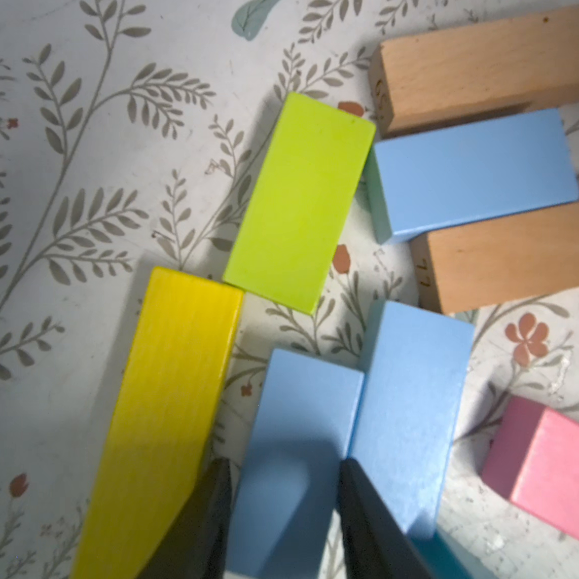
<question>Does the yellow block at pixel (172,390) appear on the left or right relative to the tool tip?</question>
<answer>left</answer>
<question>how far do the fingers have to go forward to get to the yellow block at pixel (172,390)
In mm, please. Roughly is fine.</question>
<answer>15</answer>
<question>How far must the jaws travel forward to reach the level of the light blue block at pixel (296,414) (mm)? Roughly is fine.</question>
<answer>11</answer>
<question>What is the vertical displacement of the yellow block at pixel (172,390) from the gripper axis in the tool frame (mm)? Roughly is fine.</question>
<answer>up: 15</answer>
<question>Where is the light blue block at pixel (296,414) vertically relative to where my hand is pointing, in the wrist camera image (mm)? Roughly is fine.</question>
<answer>up: 9</answer>
